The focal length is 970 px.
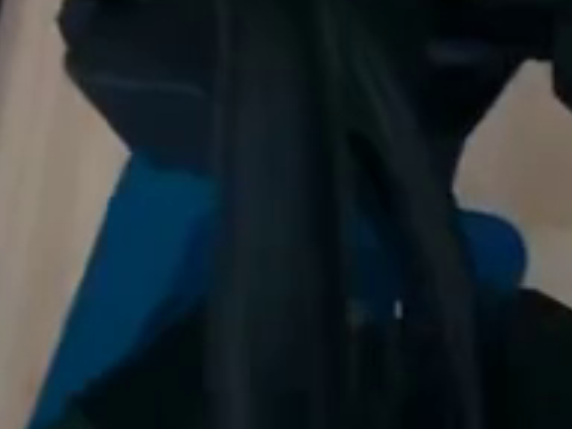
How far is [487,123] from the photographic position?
47.6 centimetres

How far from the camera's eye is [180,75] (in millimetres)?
178

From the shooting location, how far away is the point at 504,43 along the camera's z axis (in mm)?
213

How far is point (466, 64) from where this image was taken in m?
0.222

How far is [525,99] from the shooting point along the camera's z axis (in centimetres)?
47.5

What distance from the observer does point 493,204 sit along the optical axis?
461 mm

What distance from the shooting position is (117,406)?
0.075 metres
